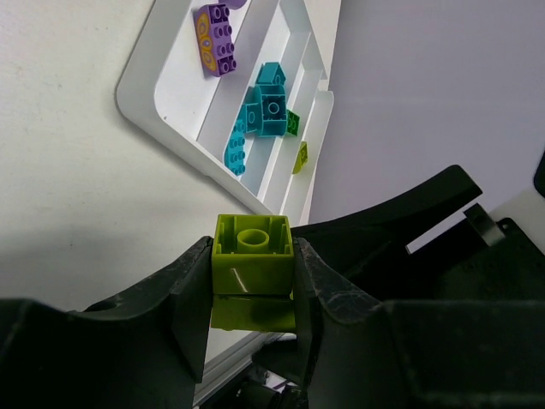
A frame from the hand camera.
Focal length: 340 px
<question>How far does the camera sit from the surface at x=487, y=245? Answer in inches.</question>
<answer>6.6 inches</answer>
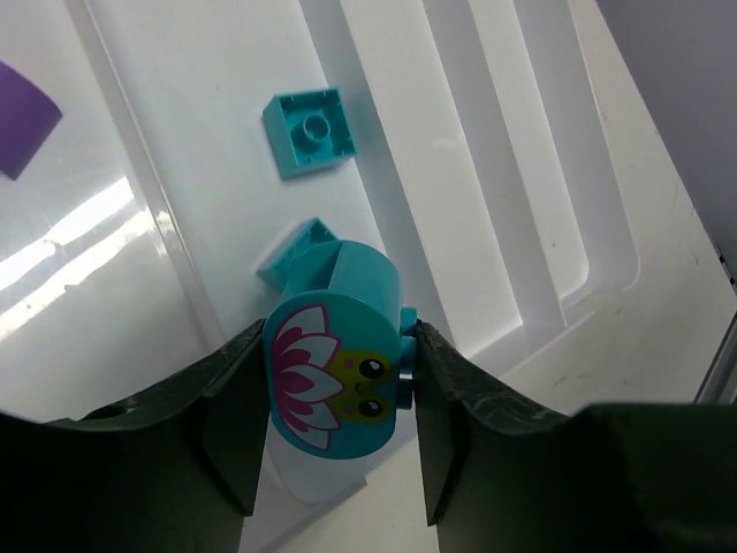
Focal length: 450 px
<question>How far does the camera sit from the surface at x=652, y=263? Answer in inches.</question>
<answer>14.6 inches</answer>
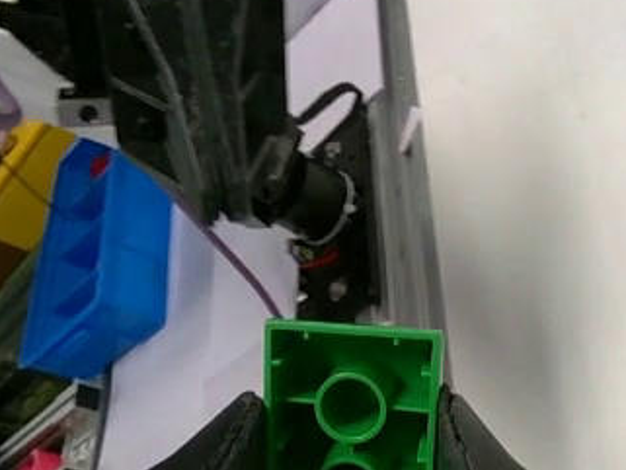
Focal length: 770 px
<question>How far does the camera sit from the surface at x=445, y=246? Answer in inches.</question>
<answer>21.5 inches</answer>
